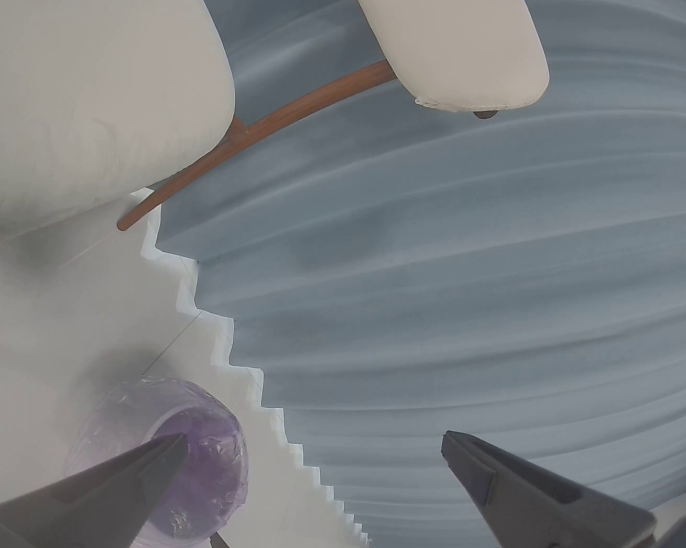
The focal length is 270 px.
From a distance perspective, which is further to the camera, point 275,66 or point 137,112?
point 275,66

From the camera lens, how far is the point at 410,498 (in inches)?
37.58

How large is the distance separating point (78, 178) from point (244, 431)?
83.2 centimetres

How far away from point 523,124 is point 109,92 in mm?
479

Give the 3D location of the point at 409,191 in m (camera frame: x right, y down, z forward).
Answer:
(0.124, -0.152, 0.494)

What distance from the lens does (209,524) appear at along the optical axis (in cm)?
27.8

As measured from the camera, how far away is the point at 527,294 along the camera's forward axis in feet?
1.72

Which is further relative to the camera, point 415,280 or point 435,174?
point 415,280

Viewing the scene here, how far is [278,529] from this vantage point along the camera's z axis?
697 mm

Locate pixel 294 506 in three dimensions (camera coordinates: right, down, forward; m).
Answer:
(-0.168, 0.918, 0.823)

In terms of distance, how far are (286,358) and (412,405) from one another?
13.82 inches

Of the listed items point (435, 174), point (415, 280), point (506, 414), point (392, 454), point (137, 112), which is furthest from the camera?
point (392, 454)

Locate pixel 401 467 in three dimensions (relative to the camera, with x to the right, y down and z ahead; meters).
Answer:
(0.238, 0.714, 0.858)

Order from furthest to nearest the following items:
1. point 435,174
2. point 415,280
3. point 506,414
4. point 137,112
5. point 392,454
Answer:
point 392,454 > point 506,414 > point 415,280 > point 435,174 > point 137,112

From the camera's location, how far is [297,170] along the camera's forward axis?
17.98 inches

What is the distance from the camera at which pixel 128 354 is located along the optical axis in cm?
44.5

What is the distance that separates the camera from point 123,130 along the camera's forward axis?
0.12 m

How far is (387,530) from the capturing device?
1.18m

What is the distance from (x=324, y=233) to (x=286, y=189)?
129mm

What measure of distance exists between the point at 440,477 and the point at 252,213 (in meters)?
1.11

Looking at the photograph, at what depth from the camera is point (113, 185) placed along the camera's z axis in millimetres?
129

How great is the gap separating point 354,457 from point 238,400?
505 millimetres
